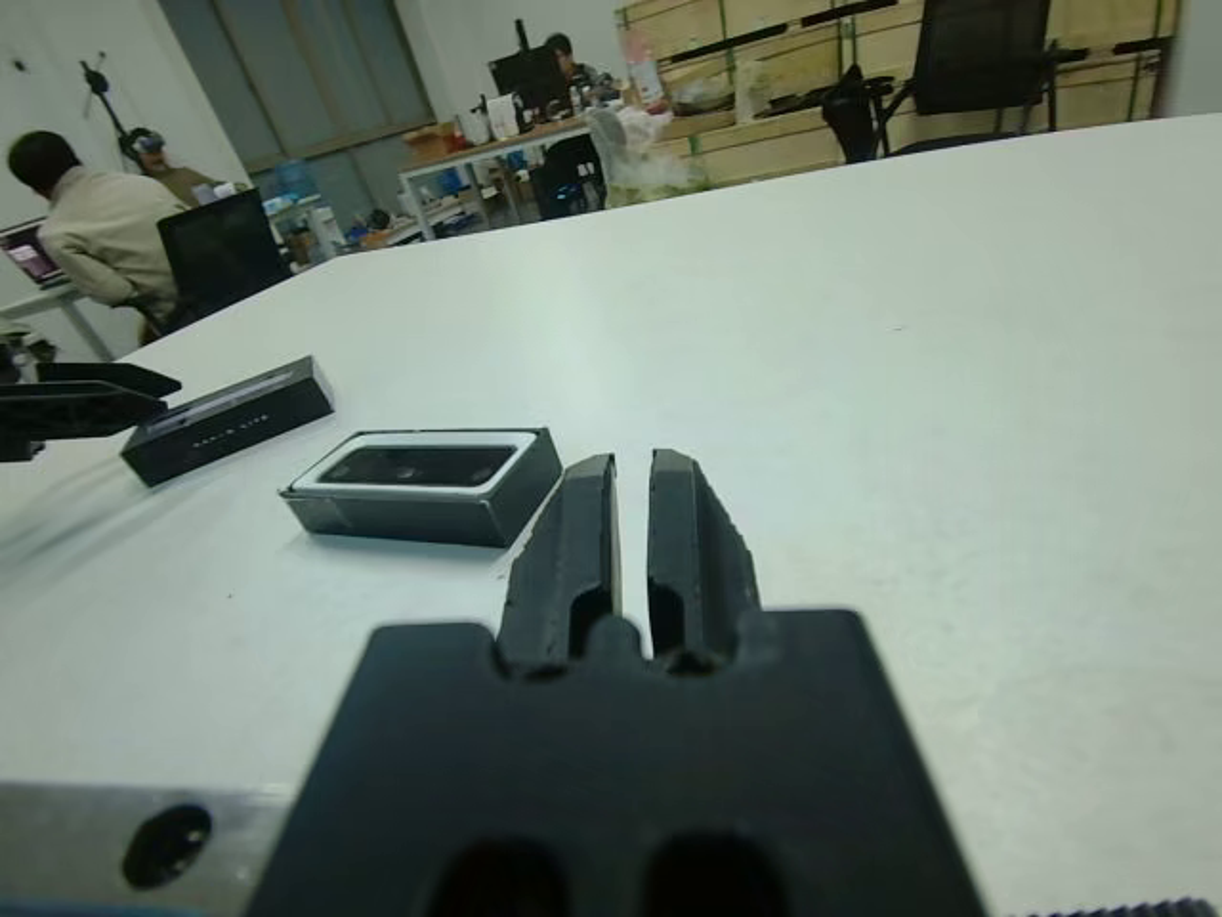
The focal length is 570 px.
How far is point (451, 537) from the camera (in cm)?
21.0
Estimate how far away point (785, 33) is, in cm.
230.0
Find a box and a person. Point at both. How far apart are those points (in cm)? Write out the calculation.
Box: pixel (421, 499), depth ≈ 20.4 cm
Person: pixel (96, 218), depth ≈ 177.1 cm
Gap across the image ≈ 186.7 cm
Depth gap = 177.1 − 20.4 = 156.7 cm
Total distance = √(gap across the image² + depth gap²) = √(186.7² + 156.7²) = 243.7 cm
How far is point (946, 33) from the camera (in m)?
1.867
